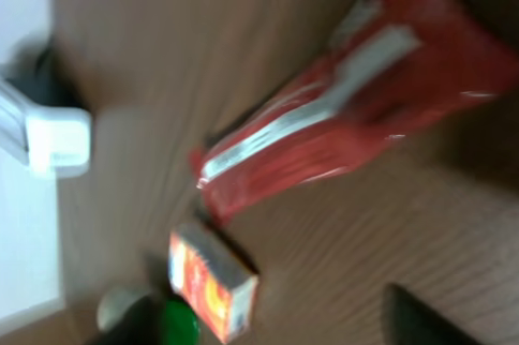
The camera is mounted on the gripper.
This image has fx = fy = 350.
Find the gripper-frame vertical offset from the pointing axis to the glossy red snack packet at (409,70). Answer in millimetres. The up/down move of the end effector in its own frame that lines it up with the glossy red snack packet at (409,70) is 60mm up.
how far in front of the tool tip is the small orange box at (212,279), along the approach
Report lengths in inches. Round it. 4in.
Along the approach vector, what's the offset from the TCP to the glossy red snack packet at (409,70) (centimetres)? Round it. The glossy red snack packet at (409,70) is 5cm ahead.
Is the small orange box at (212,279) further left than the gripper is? yep
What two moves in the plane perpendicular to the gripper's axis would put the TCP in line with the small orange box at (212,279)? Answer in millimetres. The alignment correction needed for the small orange box at (212,279) in the gripper frame is 35mm left and 75mm down.
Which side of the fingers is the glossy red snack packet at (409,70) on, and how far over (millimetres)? Just about 47mm right.
